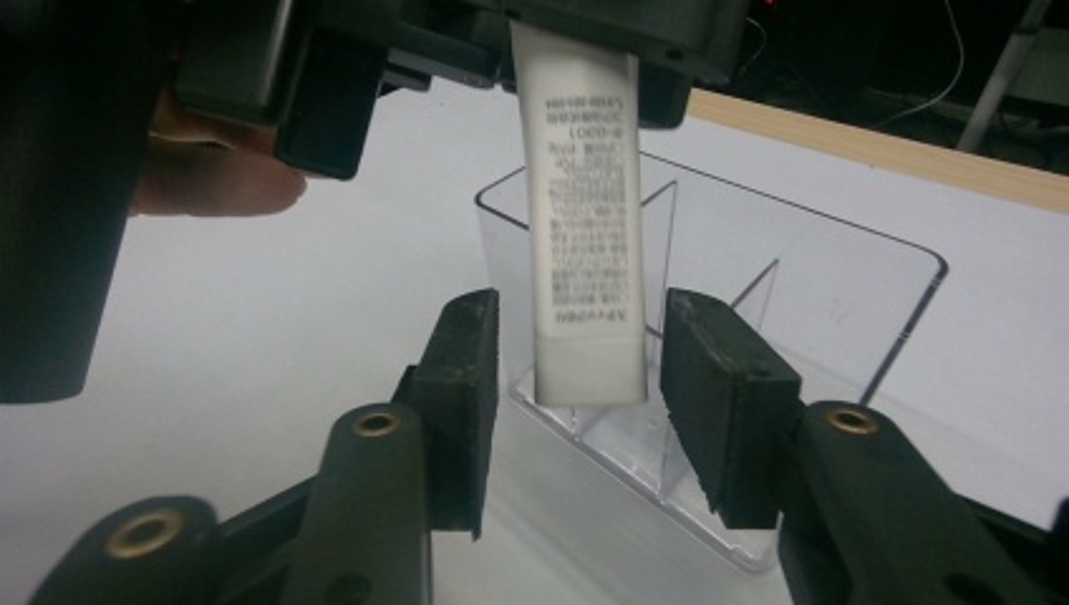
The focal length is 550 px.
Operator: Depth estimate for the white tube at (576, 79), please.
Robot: 7.7 centimeters
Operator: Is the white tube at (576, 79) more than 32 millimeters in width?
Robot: no
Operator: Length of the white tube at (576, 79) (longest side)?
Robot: 5.2 centimeters
